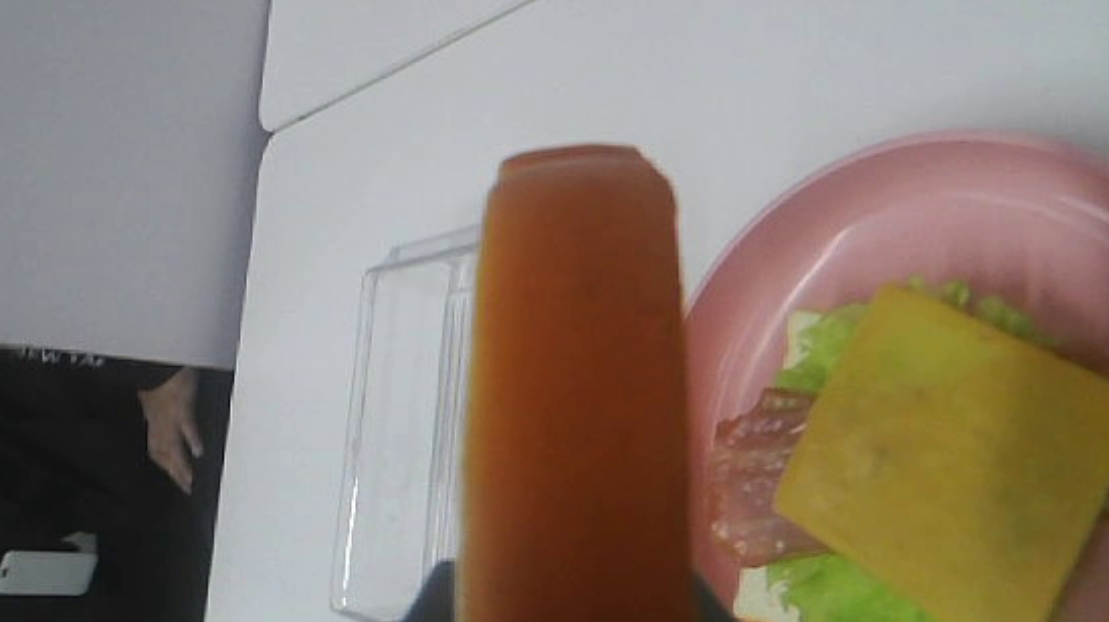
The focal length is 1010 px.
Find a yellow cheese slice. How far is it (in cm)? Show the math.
Pixel: (962, 453)
Opposite edges: (820, 396), (1085, 536)
Size in pixels = sqrt((1085 - 820)^2 + (536 - 396)^2) = 300 px
True size ≈ 8.7 cm
Distance = focal length * true size / size in pixels = 1010 * 8.7 / 300 = 29.3 cm
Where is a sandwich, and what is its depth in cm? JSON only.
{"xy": [944, 501], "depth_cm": 28.0}
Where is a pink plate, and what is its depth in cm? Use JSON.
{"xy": [1025, 219], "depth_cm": 29.8}
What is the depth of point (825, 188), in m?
0.337
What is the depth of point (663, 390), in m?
0.083
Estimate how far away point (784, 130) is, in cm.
39.2
